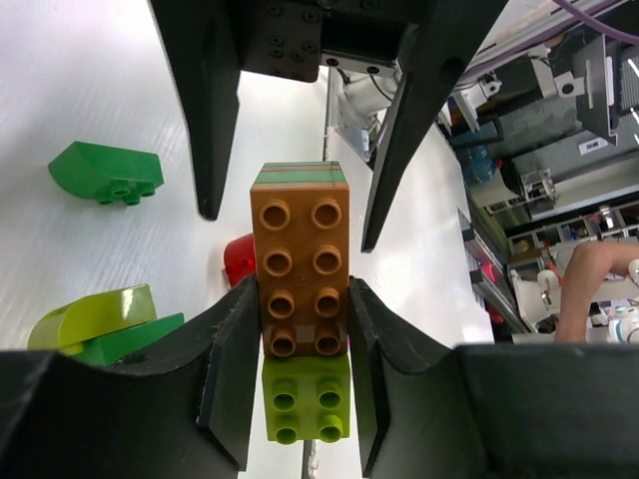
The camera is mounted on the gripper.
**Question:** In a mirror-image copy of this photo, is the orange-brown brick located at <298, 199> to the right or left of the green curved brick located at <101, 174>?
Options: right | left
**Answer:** left

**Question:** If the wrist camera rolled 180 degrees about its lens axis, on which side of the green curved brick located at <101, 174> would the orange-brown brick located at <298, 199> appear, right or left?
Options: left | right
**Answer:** left

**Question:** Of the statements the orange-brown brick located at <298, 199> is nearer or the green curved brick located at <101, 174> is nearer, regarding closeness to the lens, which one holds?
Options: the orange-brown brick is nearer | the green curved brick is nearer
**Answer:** the orange-brown brick is nearer

